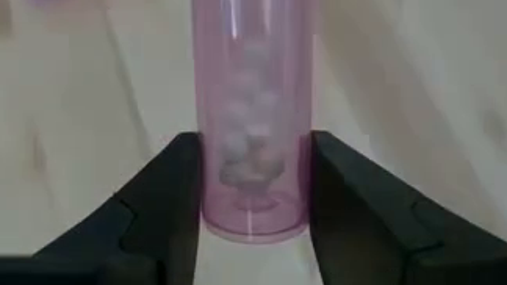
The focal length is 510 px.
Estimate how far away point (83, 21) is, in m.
0.243
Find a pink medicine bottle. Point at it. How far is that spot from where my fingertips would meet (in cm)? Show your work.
Where the fingertips would meet: pixel (250, 154), depth ≈ 10.9 cm
Pink medicine bottle: pixel (252, 66), depth ≈ 9.2 cm
Ahead = object depth − fingertip depth = 9.2 − 10.9 = -1.7 cm
Right of the fingertips ≈ -0.1 cm
Down from the fingertips ≈ -1.9 cm
Straight-line distance = √(ahead² + right² + down²) = √((-1.7)² + (-0.1)² + (-1.9)²) = 2.6 cm
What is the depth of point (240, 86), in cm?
9.3
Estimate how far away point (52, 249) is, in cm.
6.1
